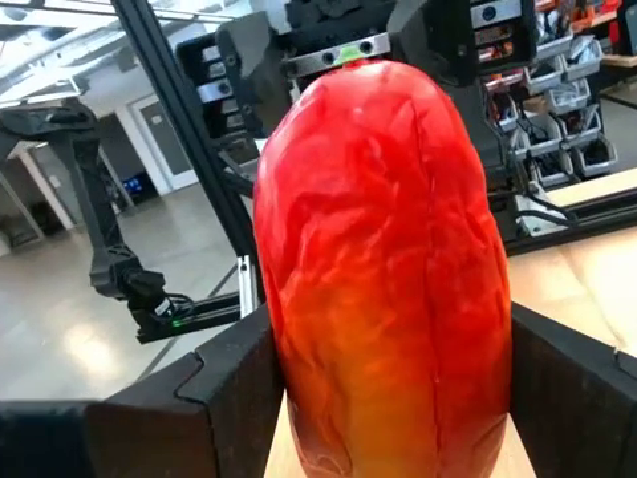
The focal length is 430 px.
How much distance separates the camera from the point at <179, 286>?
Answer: approx. 346.2 centimeters
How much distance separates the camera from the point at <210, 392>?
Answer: approx. 6.2 centimeters
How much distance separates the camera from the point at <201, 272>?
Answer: approx. 357.2 centimeters
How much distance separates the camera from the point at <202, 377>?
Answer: approx. 6.6 centimeters
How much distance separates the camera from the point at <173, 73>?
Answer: approx. 56.9 centimeters
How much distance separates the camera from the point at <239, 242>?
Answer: approx. 64.3 centimeters
